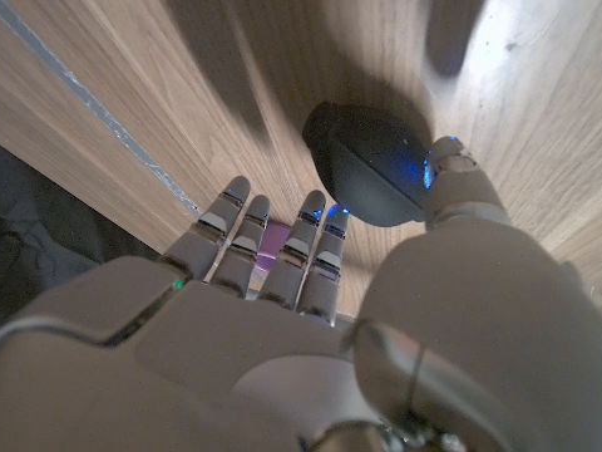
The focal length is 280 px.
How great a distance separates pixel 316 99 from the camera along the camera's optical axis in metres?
0.165

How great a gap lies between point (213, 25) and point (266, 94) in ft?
0.136

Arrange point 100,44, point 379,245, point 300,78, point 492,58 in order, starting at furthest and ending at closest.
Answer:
point 379,245 → point 100,44 → point 300,78 → point 492,58

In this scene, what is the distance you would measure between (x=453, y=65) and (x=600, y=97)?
0.061m

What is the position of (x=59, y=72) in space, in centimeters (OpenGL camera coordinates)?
(-18.2, 10.7, -20.9)

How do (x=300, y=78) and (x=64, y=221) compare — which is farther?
(x=64, y=221)

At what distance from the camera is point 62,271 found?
46.0 cm

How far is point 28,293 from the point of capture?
420 millimetres

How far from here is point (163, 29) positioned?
15.5 cm

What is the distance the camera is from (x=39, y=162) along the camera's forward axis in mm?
377

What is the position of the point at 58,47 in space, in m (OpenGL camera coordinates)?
(-0.164, 0.111, -0.188)

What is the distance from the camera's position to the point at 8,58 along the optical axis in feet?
0.698

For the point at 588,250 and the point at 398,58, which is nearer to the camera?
the point at 398,58

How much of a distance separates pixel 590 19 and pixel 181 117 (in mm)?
222

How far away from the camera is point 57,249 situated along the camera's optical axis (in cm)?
45.1

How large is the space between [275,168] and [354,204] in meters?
0.105

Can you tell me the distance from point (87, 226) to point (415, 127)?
559mm

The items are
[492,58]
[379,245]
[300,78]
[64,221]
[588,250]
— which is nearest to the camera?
[492,58]

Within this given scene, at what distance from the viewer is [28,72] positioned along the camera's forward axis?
0.220 m

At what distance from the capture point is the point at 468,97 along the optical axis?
0.139 m

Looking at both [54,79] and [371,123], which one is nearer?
[371,123]

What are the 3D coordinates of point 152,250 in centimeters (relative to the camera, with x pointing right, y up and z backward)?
(-34.2, -5.3, -63.0)

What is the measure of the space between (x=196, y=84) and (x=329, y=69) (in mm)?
90
